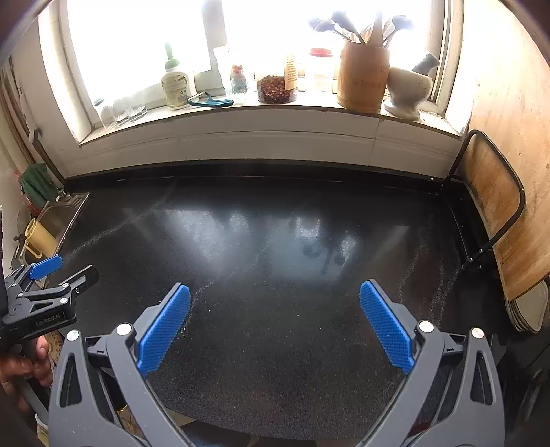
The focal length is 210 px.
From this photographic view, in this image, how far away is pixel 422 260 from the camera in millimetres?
327

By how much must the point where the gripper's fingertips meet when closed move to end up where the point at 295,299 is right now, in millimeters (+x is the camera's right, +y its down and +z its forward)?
(28, 77, 181)

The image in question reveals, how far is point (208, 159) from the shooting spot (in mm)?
469

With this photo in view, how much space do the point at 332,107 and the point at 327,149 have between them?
0.095 metres

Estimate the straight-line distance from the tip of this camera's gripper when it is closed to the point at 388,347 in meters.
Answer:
0.077

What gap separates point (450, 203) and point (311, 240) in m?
0.353

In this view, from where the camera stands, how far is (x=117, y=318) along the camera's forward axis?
288mm

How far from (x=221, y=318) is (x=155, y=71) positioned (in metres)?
0.563

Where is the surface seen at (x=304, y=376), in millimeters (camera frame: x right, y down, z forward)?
(40, 211, 239)

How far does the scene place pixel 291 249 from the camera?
36.2cm

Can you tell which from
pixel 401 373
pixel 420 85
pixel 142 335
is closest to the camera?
pixel 142 335

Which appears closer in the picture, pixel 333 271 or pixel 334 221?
pixel 333 271

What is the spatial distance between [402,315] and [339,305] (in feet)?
0.789

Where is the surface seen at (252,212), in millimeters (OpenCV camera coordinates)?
(-45, -26, 414)

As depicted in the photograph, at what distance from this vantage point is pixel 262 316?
0.296 m

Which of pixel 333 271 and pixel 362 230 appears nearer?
pixel 333 271

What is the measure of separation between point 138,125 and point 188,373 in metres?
0.531

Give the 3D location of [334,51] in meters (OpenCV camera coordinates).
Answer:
(0.109, -0.325, 0.282)

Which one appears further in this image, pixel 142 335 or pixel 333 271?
pixel 333 271

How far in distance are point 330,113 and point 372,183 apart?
189 millimetres

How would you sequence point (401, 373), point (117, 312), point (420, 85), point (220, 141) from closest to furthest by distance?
point (401, 373)
point (420, 85)
point (117, 312)
point (220, 141)

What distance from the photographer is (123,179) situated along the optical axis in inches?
20.86

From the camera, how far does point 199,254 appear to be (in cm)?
36.4

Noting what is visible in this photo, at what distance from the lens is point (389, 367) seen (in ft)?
0.752

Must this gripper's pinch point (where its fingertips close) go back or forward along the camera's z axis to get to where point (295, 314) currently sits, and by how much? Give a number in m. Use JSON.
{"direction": "forward", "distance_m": 0.166}

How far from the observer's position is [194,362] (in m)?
0.253

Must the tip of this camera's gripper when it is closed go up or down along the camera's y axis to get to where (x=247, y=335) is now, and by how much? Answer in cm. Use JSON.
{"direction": "down", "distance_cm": 12.5}
